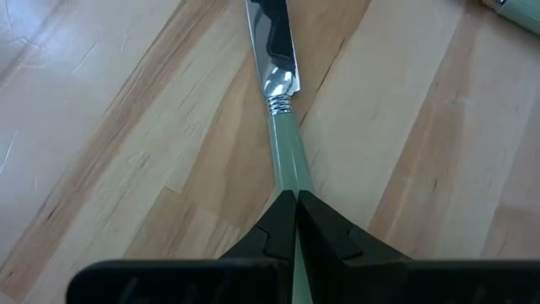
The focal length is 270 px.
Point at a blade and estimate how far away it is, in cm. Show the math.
Pixel: (282, 46)
Opposite edges: (254, 50), (292, 43)
Size in the image = √((292 - 254)² + (50 - 43)²) = 39 px
True size ≈ 1.7 cm
Distance from the camera = focal length × true size / size in the image = 270 × 1.7 / 39 = 11.8 cm
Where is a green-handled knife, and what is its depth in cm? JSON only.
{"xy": [291, 157], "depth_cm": 11.1}
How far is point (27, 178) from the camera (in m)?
0.12
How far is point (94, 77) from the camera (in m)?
0.12
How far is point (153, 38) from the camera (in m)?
0.13
